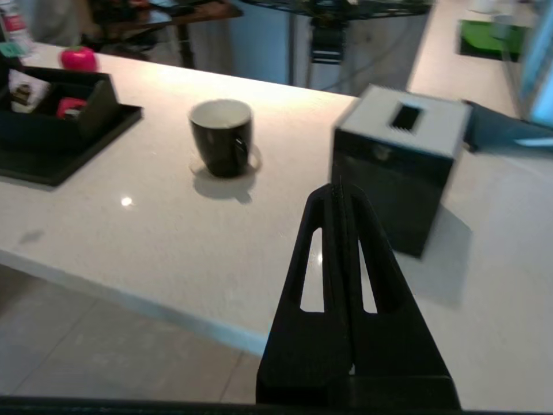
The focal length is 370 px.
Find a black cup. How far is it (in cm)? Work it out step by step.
Pixel: (223, 137)
Edge pixels: (217, 99), (230, 177)
Span in the image = √((230 − 217)² + (177 − 99)²) = 79 px
True span ≈ 11.4 cm
Depth = focal length × true span ÷ span in the image = 370 × 11.4 ÷ 79 = 53.4 cm
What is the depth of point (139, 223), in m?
0.487
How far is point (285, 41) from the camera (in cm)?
185.1
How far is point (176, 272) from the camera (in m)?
0.428
